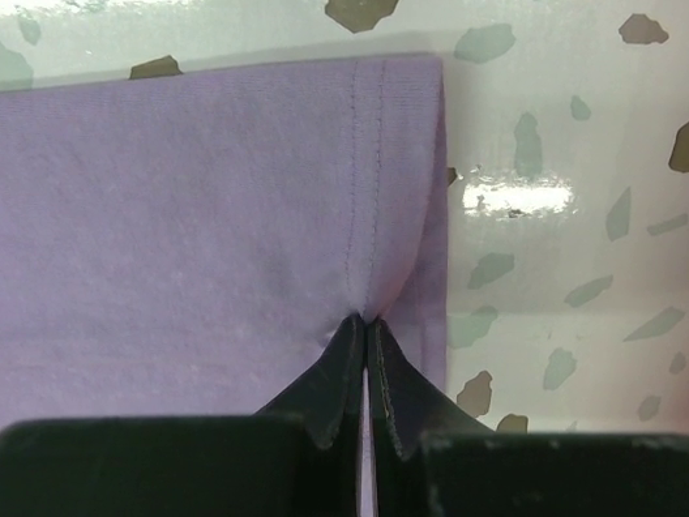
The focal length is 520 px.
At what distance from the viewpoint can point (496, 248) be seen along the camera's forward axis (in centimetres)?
14.5

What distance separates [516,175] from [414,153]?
0.028 metres

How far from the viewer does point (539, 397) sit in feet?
0.558

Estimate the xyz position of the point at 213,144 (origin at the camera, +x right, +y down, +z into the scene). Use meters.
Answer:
(-0.035, -0.030, 0.139)

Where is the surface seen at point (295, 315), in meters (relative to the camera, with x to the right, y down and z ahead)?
(-0.016, 0.018, 0.166)

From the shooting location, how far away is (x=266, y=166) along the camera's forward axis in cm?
14.1

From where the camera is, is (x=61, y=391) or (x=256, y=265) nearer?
(x=256, y=265)

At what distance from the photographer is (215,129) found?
0.450 ft

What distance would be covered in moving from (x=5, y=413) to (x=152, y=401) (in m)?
0.061

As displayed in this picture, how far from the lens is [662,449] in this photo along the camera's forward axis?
1.23 inches

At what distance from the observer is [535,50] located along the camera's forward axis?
12.0 cm

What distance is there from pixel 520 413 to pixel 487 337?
0.116ft

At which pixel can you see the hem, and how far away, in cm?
(373, 180), 14.1 cm

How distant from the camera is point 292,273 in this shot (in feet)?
0.520

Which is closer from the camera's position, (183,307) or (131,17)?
(131,17)

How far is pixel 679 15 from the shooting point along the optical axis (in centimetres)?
11.3

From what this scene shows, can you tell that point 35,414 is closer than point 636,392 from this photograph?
No

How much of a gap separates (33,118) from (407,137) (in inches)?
3.92
